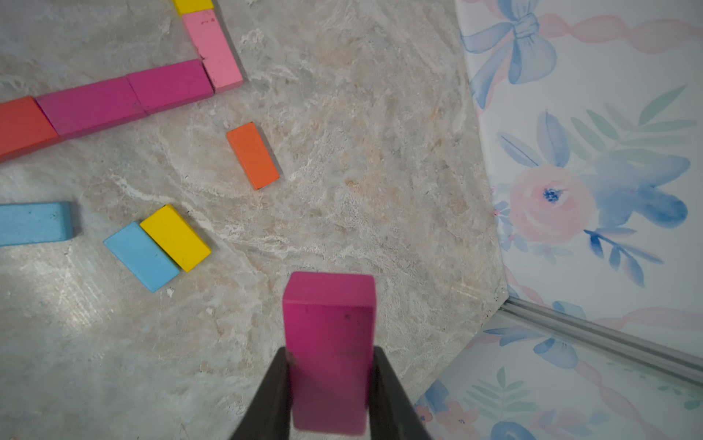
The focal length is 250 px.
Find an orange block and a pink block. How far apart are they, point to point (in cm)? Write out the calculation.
Orange block: pixel (245, 139), depth ≈ 25.0 cm
Pink block: pixel (328, 301), depth ≈ 7.2 cm
Difference across the image ≈ 13.3 cm
Depth difference = 25.0 - 7.2 = 17.8 cm
Straight-line distance = √(difference across the image² + depth difference²) = √(13.3² + 17.8²) = 22.2 cm
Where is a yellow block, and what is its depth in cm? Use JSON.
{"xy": [167, 228], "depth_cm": 22.8}
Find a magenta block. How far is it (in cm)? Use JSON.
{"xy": [172, 86], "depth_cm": 21.8}
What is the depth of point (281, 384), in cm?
7.5
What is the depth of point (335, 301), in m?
0.072
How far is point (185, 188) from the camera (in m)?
0.243
